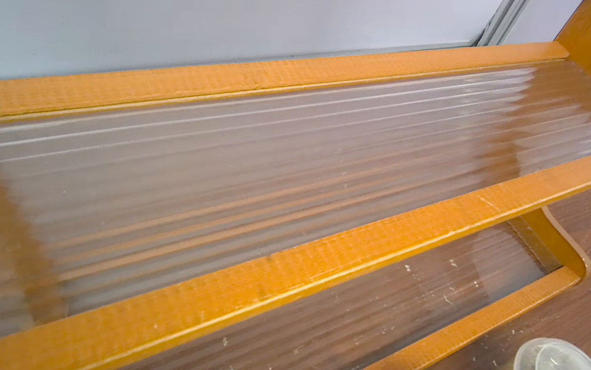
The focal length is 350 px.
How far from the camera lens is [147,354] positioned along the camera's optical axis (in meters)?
0.12

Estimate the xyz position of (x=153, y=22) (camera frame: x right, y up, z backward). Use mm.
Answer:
(-175, 182, -471)

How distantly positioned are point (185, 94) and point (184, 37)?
1.099ft

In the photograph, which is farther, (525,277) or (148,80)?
(525,277)

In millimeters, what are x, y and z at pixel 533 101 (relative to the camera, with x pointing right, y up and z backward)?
(182, 57, -274)

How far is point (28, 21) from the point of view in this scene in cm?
42.0

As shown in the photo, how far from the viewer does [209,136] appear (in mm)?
190

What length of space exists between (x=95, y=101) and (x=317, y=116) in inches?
4.58

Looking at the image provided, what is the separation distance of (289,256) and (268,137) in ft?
0.24

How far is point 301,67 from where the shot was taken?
0.23m

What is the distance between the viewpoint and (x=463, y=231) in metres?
0.17

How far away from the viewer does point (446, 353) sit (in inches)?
11.17

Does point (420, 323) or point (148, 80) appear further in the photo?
point (420, 323)

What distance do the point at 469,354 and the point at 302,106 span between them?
0.867 ft

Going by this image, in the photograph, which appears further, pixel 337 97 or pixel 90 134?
pixel 337 97

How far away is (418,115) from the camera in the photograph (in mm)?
234

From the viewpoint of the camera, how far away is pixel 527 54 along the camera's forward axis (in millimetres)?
313
